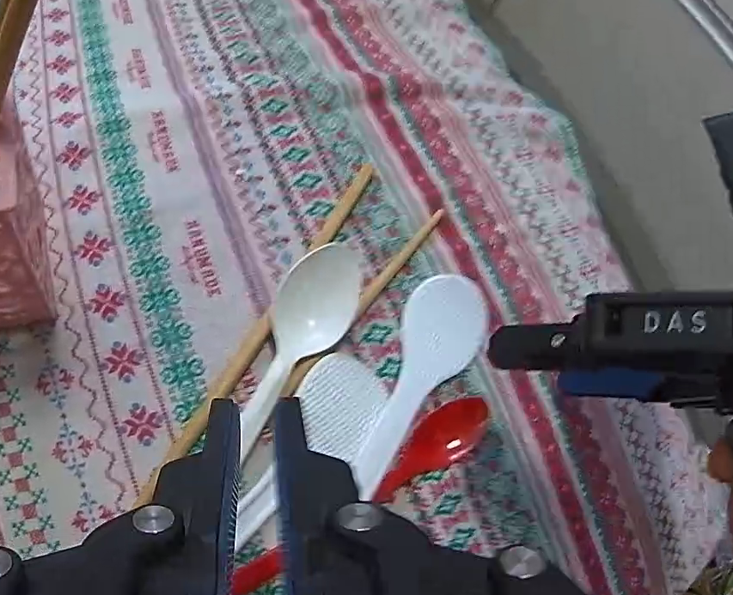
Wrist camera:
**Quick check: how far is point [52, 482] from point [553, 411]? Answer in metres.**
0.250 metres

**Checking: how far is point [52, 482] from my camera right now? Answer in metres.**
0.177 metres

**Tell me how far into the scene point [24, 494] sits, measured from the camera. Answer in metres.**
0.170 metres

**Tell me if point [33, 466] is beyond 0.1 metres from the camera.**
Yes

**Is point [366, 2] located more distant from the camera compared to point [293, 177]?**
Yes

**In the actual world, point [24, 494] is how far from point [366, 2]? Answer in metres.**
0.407 metres

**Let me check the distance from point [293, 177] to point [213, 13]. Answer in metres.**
0.158 metres

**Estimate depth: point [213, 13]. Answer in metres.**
0.323 metres

